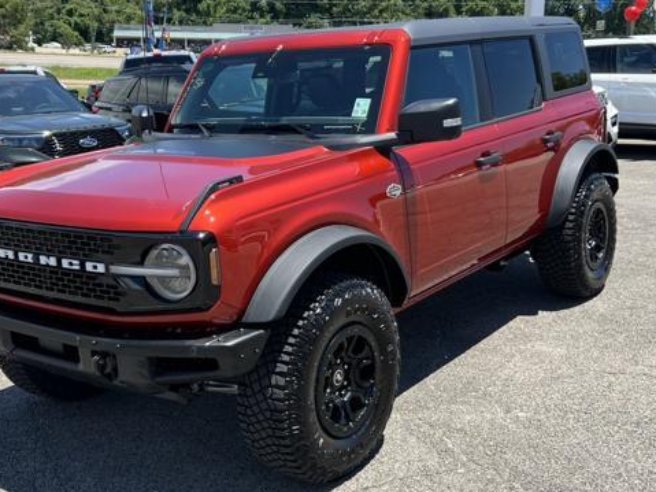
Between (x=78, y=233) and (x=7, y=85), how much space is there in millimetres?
7719

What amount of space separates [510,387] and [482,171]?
3.95 ft

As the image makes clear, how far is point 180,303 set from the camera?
8.77ft

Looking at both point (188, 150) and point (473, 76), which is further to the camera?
point (473, 76)

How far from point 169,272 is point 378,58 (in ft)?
5.66

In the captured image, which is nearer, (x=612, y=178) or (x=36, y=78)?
(x=612, y=178)

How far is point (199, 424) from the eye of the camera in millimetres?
3788

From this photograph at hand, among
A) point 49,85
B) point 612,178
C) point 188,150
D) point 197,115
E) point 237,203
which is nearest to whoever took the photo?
point 237,203

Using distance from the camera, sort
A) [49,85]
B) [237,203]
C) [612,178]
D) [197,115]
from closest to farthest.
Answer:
[237,203] < [197,115] < [612,178] < [49,85]

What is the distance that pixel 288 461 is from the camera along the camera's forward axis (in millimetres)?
2932

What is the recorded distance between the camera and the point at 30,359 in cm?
300

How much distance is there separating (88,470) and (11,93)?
24.3ft

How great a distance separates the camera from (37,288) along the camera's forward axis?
9.82ft

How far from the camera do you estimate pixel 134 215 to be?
271 centimetres

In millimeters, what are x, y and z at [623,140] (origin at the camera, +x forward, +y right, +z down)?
(14551, 5835, -2088)

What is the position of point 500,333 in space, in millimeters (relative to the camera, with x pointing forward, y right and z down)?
(4889, 1139, 578)

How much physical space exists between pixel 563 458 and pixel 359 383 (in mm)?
974

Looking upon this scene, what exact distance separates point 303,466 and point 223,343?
0.66 meters

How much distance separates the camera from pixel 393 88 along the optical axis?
3.63 metres

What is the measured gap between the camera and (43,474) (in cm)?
332

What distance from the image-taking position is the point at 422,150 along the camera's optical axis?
12.3 feet

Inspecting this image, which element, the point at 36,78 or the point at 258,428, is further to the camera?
the point at 36,78

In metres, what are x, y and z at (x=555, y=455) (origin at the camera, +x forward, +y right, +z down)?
(3.35, 1.02, 0.94)
